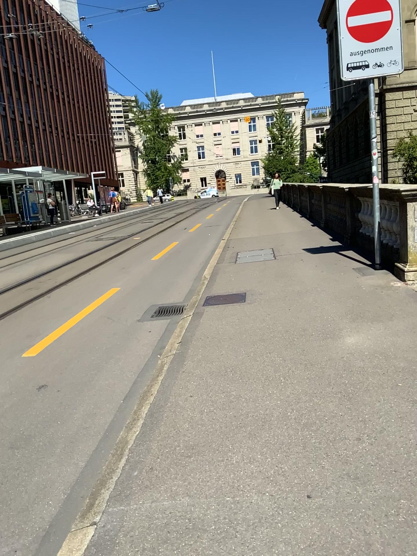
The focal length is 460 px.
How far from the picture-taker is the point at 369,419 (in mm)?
2557

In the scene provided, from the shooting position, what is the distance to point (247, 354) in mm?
3764

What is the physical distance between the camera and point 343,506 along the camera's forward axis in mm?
1930

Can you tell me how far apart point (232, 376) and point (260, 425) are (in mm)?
759

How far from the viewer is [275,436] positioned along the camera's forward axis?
98.6 inches

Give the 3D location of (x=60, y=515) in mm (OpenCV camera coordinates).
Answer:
(-703, 1129, 2193)

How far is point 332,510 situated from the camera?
191cm

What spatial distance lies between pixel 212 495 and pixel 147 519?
30cm

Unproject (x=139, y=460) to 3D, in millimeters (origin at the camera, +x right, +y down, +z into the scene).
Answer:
(-378, 988, 2486)

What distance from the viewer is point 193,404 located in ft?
9.92

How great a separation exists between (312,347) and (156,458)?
66.8 inches

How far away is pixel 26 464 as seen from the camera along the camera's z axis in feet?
8.87

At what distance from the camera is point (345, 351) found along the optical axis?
3523mm

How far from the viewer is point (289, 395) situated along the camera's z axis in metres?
2.94

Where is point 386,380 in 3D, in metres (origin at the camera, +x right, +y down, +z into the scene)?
(1.15, 0.67, 3.00)
